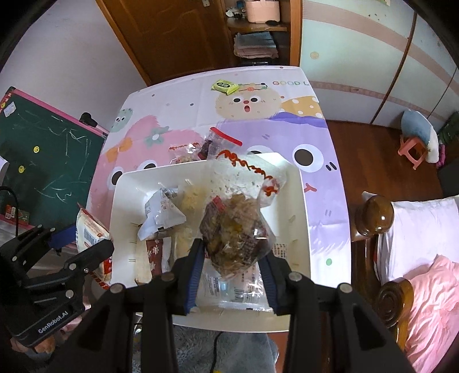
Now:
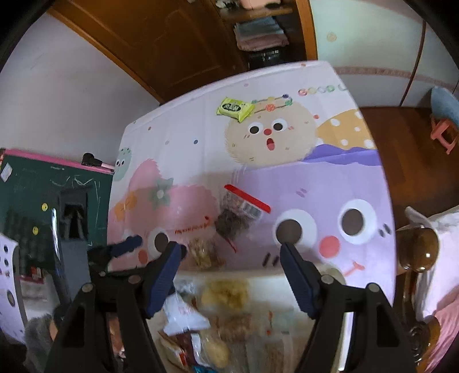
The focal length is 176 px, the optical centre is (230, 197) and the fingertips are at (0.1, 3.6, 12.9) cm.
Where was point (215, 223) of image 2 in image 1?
[199, 152]
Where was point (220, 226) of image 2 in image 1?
[202, 154]
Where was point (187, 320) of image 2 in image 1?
[166, 216]
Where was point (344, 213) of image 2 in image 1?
[296, 151]
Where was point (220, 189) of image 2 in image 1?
[206, 132]
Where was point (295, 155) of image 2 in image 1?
[263, 115]
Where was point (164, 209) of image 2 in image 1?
[157, 146]
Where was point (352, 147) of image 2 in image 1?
[306, 115]
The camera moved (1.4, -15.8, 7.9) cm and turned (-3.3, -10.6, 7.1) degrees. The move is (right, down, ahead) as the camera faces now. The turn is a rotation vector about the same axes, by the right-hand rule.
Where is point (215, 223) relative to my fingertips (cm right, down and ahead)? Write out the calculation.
Match in image 1: (199, 152)
Lens distortion: small
Without the rotation = (199, 152) rotated by (3.3, 10.6, -7.1) degrees = (226, 144)
Shift in y = 144 - 223 = -79 px
Pixels from centre = 144 - 197 = -53 px
Depth = (focal length · move down - pixels from centre · move ahead) / shift = (176 · (-15.8) - (-53) · 7.9) / (-79) = (-2780.8 - (-418.7)) / (-79) = -2362.1 / (-79) = 29.9 cm
Right of the camera = (x - centre x) · depth / focal length = (215 - 230) · 29.9 / 176 = -2.5 cm
Down from the camera = (y - centre y) · depth / focal length = (223 - 197) · 29.9 / 176 = 4.4 cm
Offset = (right, down, depth) - fingertips = (-2.5, 4.4, 29.9) - (0.1, 3.6, 12.9) = (-2.6, 0.8, 17.0) cm
Between the fingers? no
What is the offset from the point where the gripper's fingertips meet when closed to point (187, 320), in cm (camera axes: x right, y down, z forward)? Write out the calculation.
Match in image 1: (166, 216)
Lens distortion: too large to triangulate
Depth by eye ≈ 20.6 cm
Right of the camera ≈ -6.2 cm
Down from the camera ≈ 18.0 cm
Offset = (right, down, depth) - fingertips = (-6.2, 18.0, 20.6) - (0.1, 3.6, 12.9) = (-6.3, 14.4, 7.7) cm
Between the fingers? no
